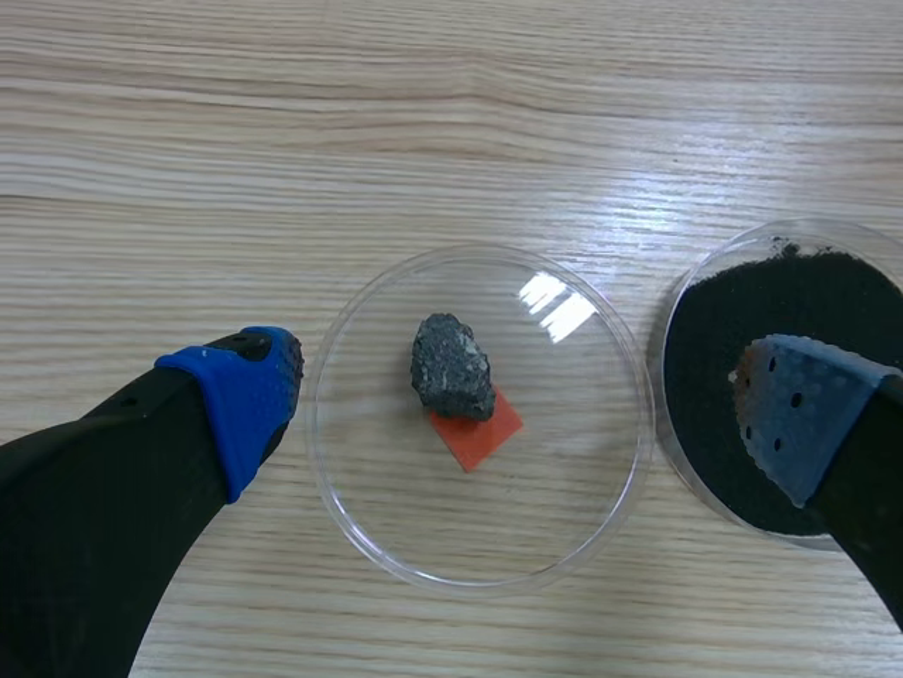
If each had a box made to fit it snugly and you swapped their boxes, which would not fit in its new box, the petri dish at x=502, y=528 or the dark grey mineral? Return JSON.
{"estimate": "the petri dish"}
If a gripper carried one of them right in front of its camera, which would leave less of the scene visible, the dark grey mineral or the petri dish at x=502, y=528? Return JSON.
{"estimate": "the petri dish"}
